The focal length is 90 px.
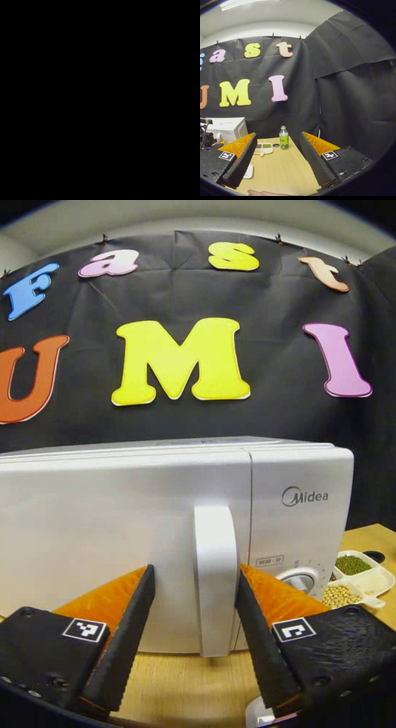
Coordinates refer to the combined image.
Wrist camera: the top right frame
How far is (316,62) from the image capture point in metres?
0.94

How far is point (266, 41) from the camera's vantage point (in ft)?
2.89

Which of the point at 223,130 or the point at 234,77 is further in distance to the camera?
the point at 234,77

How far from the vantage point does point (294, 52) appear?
974 mm

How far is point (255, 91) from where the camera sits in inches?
31.92

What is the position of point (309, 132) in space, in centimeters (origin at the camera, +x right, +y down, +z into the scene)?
(15.8, 45.4, 97.2)

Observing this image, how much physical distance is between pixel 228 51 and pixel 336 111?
1.43 metres

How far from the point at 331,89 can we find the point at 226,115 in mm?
1131

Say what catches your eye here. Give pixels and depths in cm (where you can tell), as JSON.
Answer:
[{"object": "green drink bottle", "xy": [284, 138], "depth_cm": 53.6}, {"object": "table", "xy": [280, 169]}, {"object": "microwave", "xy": [228, 129], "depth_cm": 34.1}, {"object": "dish", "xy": [263, 148], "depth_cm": 53.5}, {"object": "small black cap", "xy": [275, 145], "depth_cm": 60.5}]

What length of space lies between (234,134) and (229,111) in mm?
506

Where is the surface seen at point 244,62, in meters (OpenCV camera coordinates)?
(-0.569, -0.460, 0.771)

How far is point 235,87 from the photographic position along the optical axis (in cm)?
73.4

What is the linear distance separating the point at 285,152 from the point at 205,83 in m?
1.16

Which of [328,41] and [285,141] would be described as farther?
[328,41]

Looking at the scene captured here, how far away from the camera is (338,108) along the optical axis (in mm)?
743

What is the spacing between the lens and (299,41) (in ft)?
3.34

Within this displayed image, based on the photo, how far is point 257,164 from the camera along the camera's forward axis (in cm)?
33.1

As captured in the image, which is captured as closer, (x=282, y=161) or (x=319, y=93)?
(x=282, y=161)
